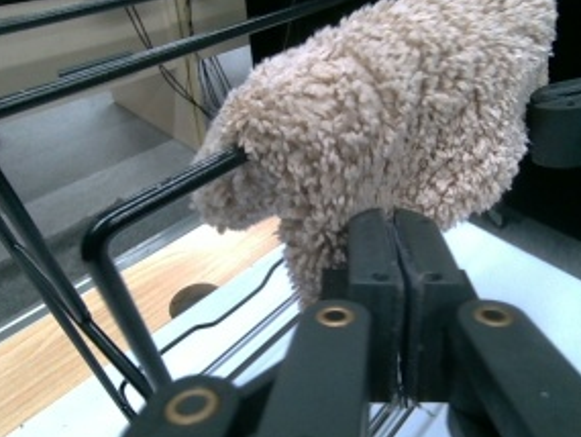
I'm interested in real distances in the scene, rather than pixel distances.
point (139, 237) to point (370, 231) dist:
136 cm.
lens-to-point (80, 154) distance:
170 cm.
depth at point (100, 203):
149 cm.
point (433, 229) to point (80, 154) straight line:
180 cm.
